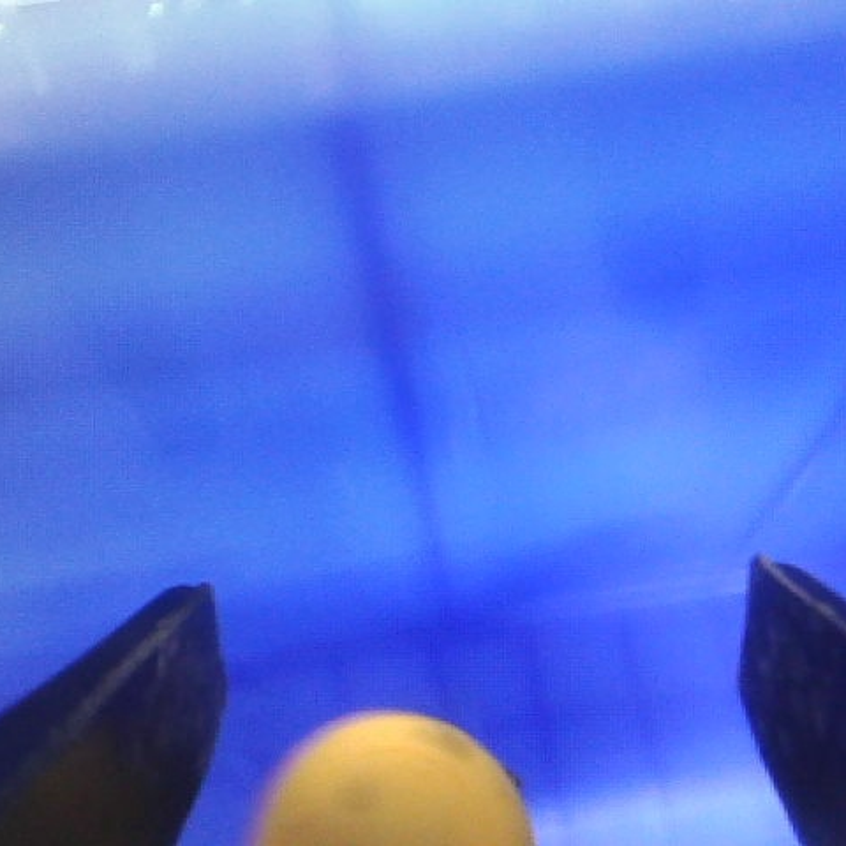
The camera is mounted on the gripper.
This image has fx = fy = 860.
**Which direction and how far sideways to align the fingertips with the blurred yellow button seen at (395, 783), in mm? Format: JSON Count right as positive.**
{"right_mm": -12}

